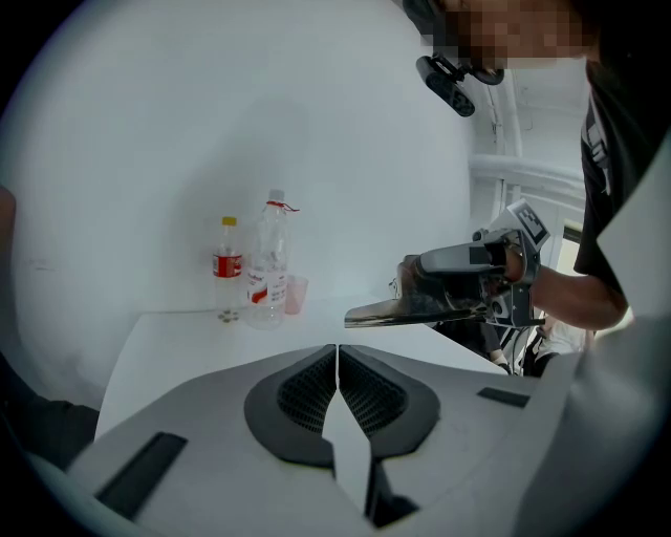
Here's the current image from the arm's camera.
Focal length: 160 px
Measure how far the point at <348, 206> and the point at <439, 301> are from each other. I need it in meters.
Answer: around 0.345 meters
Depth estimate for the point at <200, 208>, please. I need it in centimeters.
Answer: around 23.8 centimeters
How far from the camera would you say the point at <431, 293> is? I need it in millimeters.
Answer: around 162 millimeters
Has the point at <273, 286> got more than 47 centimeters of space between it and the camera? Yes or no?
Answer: no
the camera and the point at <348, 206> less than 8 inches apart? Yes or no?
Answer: no
